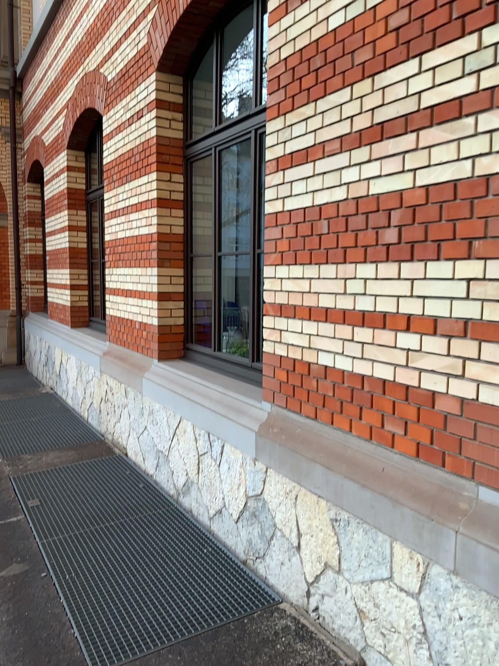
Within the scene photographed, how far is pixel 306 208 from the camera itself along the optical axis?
9.06ft

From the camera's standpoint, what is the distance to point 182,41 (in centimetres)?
432

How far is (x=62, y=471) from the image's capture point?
4.52 metres

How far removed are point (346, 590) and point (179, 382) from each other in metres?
2.00

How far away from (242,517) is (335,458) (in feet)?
3.38

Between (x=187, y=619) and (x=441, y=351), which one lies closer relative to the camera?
(x=441, y=351)

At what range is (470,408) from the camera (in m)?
1.97

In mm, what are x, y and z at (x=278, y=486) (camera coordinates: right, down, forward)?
(157, 850, 2918)

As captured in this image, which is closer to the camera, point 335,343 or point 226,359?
point 335,343

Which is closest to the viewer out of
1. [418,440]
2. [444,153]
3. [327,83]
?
[444,153]

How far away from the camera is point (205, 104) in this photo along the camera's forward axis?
438 centimetres

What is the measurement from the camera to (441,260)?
2049 mm

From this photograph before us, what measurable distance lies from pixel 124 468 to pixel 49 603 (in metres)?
1.90

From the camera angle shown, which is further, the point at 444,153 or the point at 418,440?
the point at 418,440

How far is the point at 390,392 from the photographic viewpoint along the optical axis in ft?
7.60

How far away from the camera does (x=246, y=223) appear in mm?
3826

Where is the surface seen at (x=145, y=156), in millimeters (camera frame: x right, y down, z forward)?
(-891, -1467, 4777)

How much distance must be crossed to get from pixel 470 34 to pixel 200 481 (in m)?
2.98

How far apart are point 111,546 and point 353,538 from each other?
5.31ft

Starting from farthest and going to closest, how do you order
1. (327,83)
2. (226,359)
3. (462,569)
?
(226,359) → (327,83) → (462,569)

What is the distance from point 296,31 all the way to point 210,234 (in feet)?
6.04

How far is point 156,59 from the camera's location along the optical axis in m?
4.47

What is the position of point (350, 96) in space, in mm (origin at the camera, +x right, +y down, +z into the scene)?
(452, -1012, 2436)
